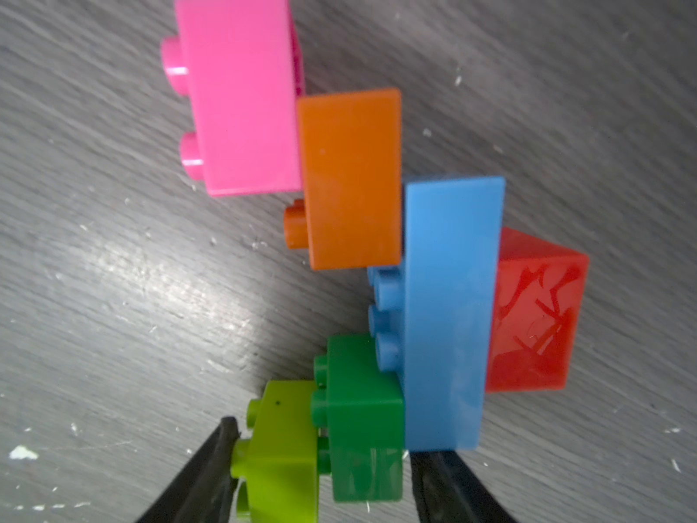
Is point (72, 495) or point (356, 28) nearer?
point (356, 28)

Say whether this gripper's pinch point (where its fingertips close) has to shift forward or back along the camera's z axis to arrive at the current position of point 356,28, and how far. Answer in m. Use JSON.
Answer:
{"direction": "back", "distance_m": 0.018}

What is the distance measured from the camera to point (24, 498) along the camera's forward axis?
0.379ft

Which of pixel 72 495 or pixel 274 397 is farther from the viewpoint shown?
pixel 72 495

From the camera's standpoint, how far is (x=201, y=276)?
0.304 ft

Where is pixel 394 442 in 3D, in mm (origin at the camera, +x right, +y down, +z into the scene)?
(11, 40, 69)

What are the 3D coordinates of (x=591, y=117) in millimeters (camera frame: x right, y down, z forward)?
(66, -37, 85)

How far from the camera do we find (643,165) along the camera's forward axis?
89mm

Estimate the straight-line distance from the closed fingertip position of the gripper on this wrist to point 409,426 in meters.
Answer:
0.04

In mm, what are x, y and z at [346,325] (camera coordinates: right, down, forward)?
(-1, 20, 99)

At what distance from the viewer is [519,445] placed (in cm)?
11.5

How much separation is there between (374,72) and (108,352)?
122 mm

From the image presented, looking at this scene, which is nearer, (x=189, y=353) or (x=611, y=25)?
(x=611, y=25)

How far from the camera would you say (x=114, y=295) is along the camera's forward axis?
0.305 feet

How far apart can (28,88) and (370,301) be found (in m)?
0.11

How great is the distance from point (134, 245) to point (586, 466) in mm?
181

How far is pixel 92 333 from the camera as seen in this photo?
0.316 ft

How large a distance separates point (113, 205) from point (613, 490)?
8.15 inches

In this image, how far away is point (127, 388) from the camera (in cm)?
10.3

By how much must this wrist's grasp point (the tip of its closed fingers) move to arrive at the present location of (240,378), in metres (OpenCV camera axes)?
(-0.034, -0.012, 0.008)

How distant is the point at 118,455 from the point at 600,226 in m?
0.19

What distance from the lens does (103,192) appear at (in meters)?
0.08

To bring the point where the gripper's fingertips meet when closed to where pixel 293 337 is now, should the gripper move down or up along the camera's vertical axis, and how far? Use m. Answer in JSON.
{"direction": "up", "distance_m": 0.027}

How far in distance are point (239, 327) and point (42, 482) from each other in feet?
0.37

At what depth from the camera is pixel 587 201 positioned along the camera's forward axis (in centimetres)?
9.1
